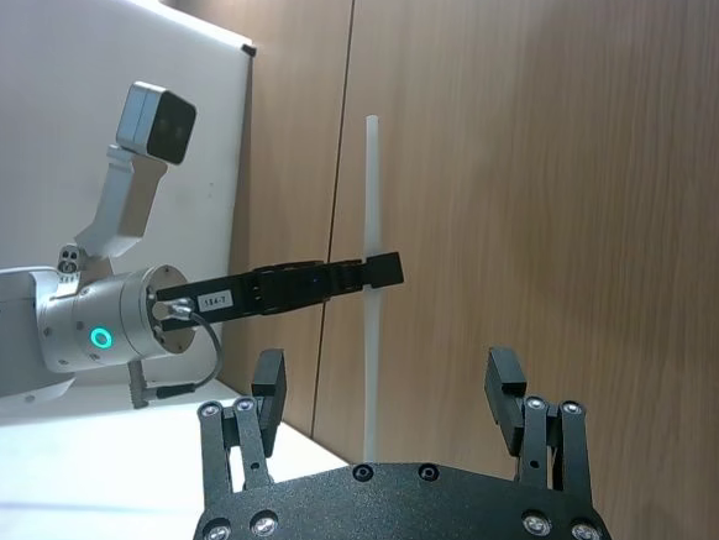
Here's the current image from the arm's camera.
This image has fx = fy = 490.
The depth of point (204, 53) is 833 millimetres.
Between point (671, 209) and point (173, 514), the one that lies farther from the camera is point (173, 514).
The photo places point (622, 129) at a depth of 372 millimetres.
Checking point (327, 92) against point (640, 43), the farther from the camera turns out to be point (327, 92).
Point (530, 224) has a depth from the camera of 431 millimetres.
